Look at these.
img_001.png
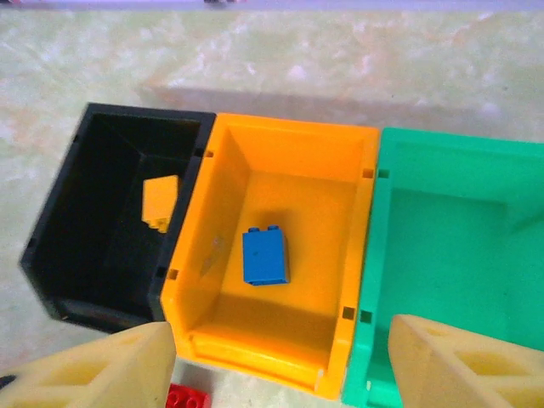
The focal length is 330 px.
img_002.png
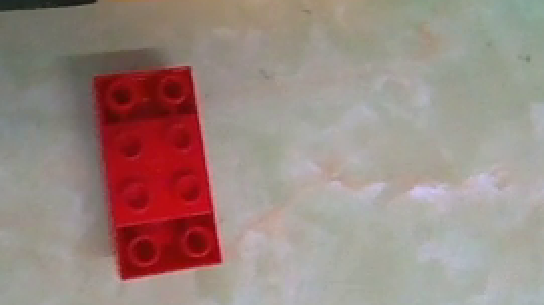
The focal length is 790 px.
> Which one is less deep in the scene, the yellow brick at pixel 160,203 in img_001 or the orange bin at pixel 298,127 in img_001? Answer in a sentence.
Of the yellow brick at pixel 160,203 in img_001 and the orange bin at pixel 298,127 in img_001, the one in front from the camera's view is the orange bin.
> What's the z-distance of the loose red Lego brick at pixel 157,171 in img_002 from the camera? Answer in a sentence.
Seen from the camera, the loose red Lego brick at pixel 157,171 in img_002 lies at a depth of 24.5 cm.
